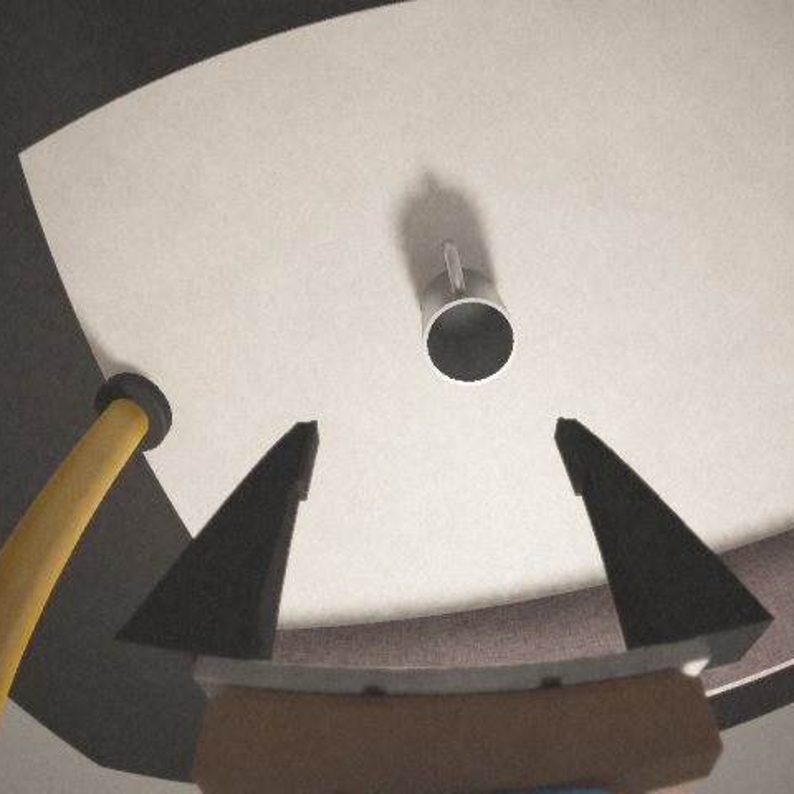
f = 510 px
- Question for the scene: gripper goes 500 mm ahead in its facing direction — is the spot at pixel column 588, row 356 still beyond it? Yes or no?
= no
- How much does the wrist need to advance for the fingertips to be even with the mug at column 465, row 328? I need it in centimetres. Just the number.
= 27.6
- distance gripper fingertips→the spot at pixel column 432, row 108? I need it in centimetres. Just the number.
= 30.6
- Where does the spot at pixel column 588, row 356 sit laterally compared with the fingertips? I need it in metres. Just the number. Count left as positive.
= -0.165
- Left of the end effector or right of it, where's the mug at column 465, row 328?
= right
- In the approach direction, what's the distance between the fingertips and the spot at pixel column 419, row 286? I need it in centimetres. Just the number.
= 28.2
